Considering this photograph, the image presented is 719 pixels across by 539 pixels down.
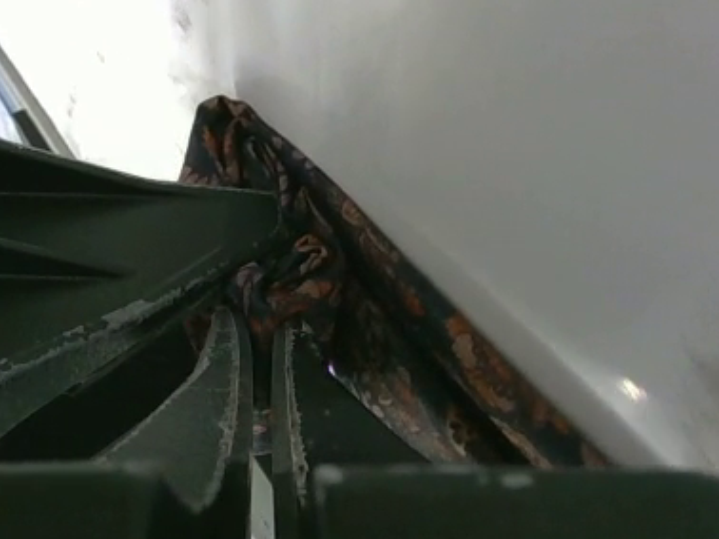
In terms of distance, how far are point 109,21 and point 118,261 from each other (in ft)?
0.41

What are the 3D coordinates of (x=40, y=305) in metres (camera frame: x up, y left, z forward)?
(-0.007, 0.057, 0.129)

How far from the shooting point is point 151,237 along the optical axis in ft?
0.47

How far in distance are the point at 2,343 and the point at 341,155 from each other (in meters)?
0.07

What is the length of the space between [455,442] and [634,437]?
32 millimetres

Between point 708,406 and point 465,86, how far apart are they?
0.05 m

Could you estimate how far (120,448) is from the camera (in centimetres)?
8.3

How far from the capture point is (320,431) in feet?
0.29

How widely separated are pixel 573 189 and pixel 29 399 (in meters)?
0.09

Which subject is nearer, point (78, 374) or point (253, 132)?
point (78, 374)

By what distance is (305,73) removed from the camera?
0.14m

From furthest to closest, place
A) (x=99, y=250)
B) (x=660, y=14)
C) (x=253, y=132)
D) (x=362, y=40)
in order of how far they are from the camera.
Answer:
(x=253, y=132)
(x=99, y=250)
(x=362, y=40)
(x=660, y=14)

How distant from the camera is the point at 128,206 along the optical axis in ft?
0.48

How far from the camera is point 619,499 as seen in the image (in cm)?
3.6

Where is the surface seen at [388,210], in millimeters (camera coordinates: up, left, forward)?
(11, -5, 134)

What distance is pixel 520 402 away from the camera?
118 millimetres

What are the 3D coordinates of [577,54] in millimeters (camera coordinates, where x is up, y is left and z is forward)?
(23, -23, 82)

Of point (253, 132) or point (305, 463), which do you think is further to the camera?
point (253, 132)

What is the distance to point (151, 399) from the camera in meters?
0.16

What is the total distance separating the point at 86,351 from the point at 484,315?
7.0cm

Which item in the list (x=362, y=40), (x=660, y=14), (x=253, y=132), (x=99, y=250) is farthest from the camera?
(x=253, y=132)

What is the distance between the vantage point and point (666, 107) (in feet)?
0.25
